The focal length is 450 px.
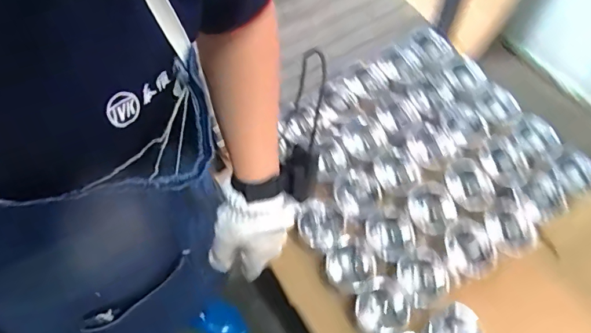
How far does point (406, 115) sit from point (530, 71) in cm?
79.5

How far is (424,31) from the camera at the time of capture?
1154 mm

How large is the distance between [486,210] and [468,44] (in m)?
0.809

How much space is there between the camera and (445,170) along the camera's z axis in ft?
3.104

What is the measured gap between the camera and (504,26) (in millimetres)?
1576

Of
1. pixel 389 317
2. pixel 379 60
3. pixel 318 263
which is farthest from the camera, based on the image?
pixel 379 60

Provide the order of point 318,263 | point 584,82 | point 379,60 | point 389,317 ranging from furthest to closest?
point 584,82 → point 379,60 → point 318,263 → point 389,317

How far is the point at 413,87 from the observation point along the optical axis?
105.3 centimetres

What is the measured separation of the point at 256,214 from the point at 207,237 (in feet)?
0.483

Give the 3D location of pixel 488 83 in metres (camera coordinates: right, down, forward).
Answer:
(0.452, -0.195, 1.054)

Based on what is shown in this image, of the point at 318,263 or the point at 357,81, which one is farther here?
the point at 357,81

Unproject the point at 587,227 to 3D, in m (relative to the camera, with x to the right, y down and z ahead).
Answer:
(0.586, 0.123, 0.904)

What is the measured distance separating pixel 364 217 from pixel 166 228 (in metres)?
0.504

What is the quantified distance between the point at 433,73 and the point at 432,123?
0.136m

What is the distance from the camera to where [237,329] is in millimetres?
1120

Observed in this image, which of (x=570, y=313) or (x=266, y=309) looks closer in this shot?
(x=570, y=313)

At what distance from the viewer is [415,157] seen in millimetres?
977

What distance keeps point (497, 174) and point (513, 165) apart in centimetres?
4.2

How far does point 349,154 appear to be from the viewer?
3.143 ft

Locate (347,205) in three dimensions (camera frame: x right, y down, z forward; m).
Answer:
(0.107, 0.081, 0.928)

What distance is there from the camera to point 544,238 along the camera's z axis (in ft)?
3.048

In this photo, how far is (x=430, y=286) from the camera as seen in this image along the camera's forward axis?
32.91 inches
